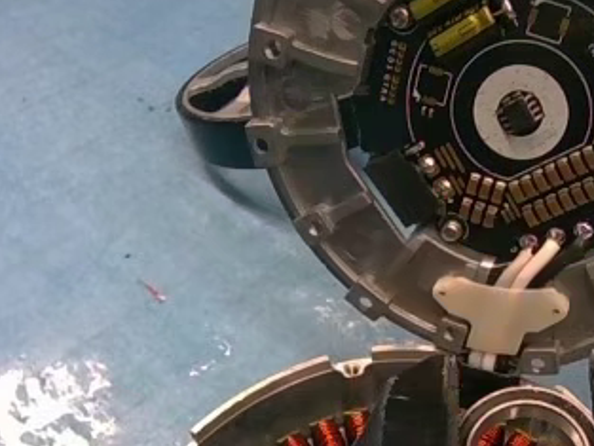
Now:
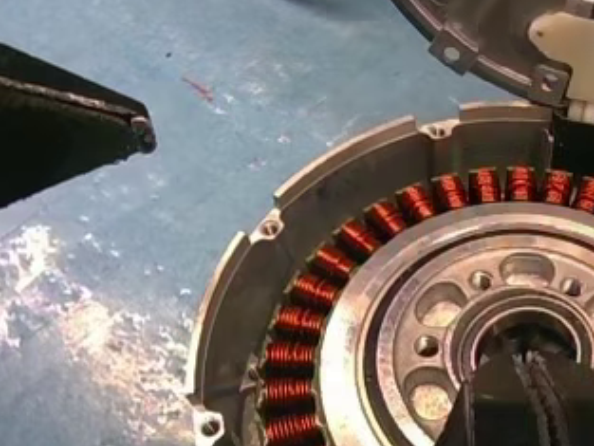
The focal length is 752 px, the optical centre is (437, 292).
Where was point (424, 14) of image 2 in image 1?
[342, 267]
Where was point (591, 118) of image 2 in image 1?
[488, 366]
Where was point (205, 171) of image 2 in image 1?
[147, 373]
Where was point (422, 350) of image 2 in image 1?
out of view
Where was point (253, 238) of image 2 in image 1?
out of view
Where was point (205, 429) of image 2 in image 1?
out of view
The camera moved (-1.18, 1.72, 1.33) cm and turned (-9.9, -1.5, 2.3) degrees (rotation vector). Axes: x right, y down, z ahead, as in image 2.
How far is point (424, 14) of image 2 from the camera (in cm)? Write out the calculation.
Same point in image 1: (342, 267)
Lens distortion: small
Corrected for the turn = (342, 267) rotated by (9.9, 1.5, -2.3) degrees = (357, 139)
Disparity in y = 139 - 14 = 125 px
Pixels from centre = 139 - 292 = -153 px
Depth = (focal length × move down - pixels from centre × move ahead) / disparity = (752 × 1.72 - (-153) × 1.33) / 125 = (1293.44 - (-203.49)) / 125 = 1496.93 / 125 = 12.0 cm
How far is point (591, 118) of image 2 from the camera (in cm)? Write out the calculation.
Same point in image 1: (488, 366)
Lens distortion: small
Corrected for the turn = (488, 366) rotated by (9.9, 1.5, -2.3) degrees = (508, 233)
Disparity in y = 233 - 118 = 115 px
Pixels from centre = 233 - 292 = -59 px
Depth = (focal length × move down - pixels from centre × move ahead) / disparity = (752 × 1.72 - (-59) × 1.33) / 115 = (1293.44 - (-78.47)) / 115 = 1371.91 / 115 = 11.9 cm
